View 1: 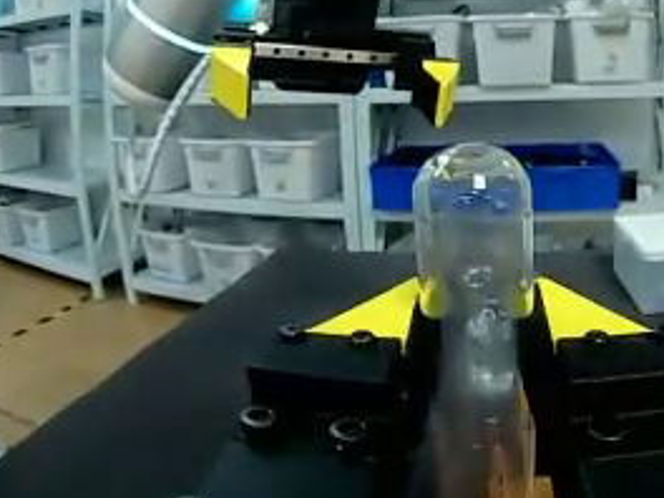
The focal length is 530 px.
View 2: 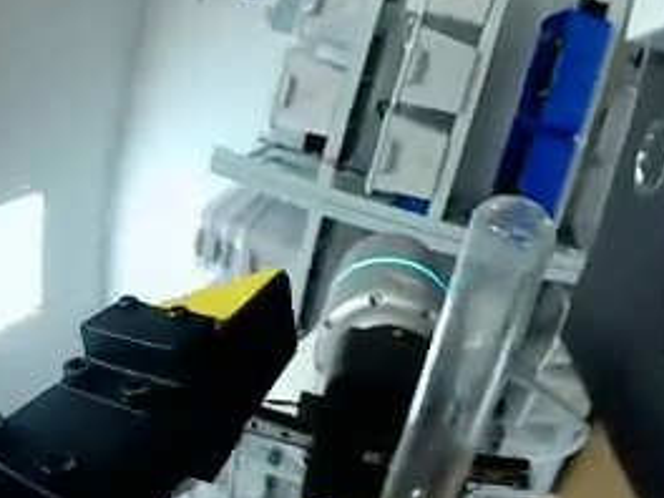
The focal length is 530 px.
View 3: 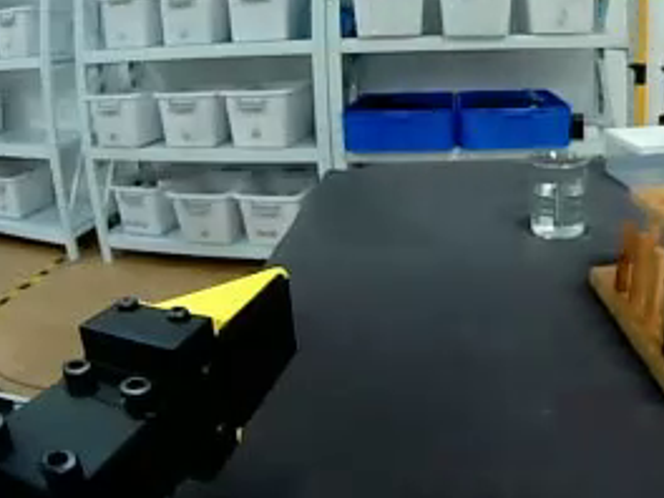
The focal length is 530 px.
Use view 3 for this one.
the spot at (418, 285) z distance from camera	0.470 m.
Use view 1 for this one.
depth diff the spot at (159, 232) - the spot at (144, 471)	2.131 m.
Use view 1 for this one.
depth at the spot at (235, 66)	0.228 m.
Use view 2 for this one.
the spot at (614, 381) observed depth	0.524 m.
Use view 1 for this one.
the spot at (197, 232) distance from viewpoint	2.347 m.
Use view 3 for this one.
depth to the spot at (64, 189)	2.386 m.
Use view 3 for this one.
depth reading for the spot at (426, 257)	0.523 m.
